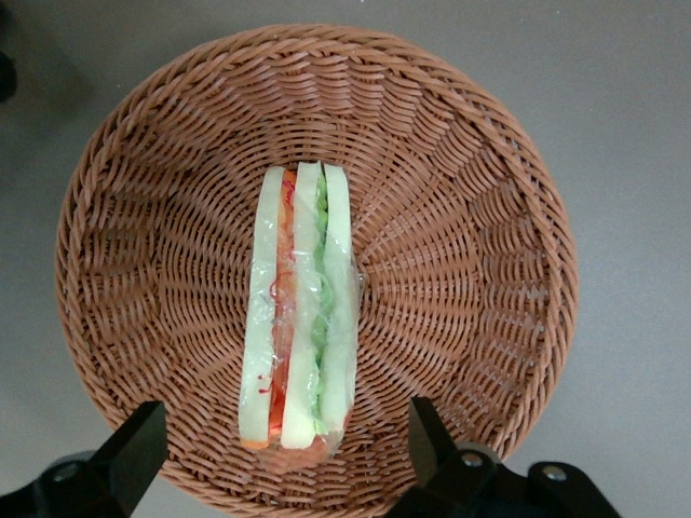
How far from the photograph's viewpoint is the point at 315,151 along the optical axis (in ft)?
0.834

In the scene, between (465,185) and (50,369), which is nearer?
(465,185)

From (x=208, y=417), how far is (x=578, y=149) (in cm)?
30.0

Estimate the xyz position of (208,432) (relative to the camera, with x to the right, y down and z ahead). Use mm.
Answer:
(-95, 114, 283)

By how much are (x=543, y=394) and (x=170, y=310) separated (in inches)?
9.44

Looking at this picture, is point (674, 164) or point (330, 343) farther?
point (674, 164)

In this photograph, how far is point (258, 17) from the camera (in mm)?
258

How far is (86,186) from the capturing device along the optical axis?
22.6 cm

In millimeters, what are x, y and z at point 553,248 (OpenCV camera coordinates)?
(104, -8, 212)

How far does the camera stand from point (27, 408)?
0.324 meters

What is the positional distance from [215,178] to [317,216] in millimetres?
85

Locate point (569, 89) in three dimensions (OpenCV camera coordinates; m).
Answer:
(0.135, -0.107, 0.254)

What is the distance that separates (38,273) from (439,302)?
28.5 cm

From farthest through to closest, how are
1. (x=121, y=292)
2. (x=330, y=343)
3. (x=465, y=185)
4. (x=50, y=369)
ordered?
(x=50, y=369)
(x=121, y=292)
(x=465, y=185)
(x=330, y=343)

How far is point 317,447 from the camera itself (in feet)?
0.600

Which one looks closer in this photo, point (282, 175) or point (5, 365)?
point (282, 175)

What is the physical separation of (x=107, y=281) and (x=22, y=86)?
0.474 feet

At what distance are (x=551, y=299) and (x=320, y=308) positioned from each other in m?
0.122

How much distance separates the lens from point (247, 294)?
0.276m

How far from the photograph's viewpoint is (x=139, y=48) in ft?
0.871

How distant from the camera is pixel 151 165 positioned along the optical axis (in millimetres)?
246

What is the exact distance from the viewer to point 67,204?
9.11 inches

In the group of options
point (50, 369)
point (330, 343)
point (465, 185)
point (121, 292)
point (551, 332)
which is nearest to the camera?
point (330, 343)
